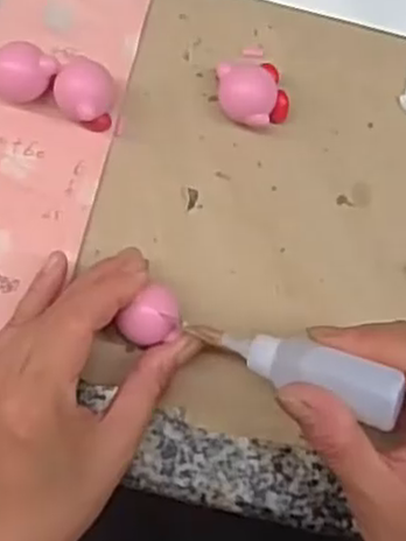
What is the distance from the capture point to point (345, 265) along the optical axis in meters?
0.409

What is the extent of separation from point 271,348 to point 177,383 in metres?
0.073

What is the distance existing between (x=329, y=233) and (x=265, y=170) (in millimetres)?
46

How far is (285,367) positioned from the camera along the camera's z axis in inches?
12.92

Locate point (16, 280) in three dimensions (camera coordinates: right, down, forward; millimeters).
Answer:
(-91, 5, 393)

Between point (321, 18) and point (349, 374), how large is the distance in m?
0.215

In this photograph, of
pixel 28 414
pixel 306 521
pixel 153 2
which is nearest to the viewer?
pixel 28 414

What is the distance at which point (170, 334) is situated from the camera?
0.367m

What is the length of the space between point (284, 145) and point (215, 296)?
88mm

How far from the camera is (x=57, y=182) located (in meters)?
0.402

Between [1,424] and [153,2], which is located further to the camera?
[153,2]

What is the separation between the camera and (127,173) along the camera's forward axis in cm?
40.7

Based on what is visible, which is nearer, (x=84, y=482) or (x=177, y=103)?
(x=84, y=482)

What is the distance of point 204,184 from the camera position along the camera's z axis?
0.409 m

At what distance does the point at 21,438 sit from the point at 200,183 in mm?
159

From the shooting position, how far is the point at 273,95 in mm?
403

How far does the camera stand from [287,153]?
16.38 inches

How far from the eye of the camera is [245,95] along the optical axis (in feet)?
1.313

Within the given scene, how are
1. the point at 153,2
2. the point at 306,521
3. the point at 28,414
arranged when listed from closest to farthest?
the point at 28,414 < the point at 306,521 < the point at 153,2

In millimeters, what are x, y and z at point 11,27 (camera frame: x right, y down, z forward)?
(-102, -129, 416)

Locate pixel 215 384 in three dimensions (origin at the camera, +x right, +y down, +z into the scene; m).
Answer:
(0.006, 0.055, 0.392)

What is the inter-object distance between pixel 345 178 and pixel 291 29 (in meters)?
0.088

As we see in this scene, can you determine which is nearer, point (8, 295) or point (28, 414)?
point (28, 414)
